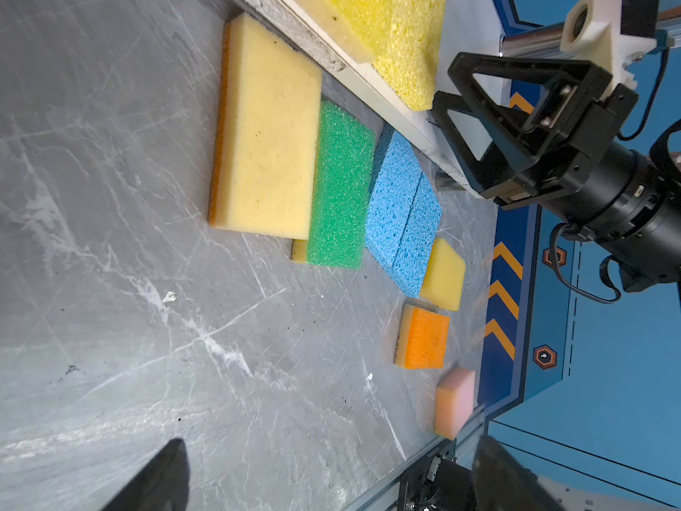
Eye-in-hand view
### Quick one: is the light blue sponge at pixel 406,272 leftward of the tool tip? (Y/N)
N.

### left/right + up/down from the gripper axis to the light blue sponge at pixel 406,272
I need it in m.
right: 0.088; down: 0.110

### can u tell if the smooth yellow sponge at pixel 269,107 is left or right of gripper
left

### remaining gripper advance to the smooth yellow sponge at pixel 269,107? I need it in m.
0.178

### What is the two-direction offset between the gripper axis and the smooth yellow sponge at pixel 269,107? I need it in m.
left: 0.037; up: 0.065

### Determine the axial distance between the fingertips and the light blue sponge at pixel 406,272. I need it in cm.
29.0

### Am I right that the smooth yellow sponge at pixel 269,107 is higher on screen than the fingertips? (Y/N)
Y.

